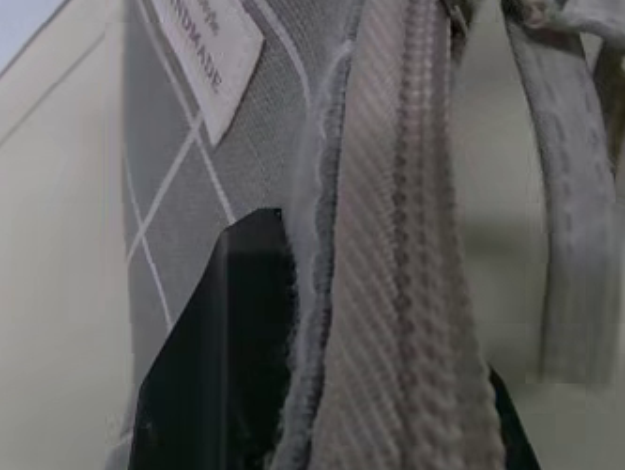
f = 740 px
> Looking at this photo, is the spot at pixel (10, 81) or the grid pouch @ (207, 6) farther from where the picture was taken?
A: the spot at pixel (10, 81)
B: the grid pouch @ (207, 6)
A
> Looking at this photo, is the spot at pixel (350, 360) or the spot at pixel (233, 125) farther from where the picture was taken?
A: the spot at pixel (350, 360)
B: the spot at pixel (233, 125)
B
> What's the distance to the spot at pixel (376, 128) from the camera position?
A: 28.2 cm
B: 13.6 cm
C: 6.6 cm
C
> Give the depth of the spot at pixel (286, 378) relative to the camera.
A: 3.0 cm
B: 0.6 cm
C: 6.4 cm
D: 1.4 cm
C
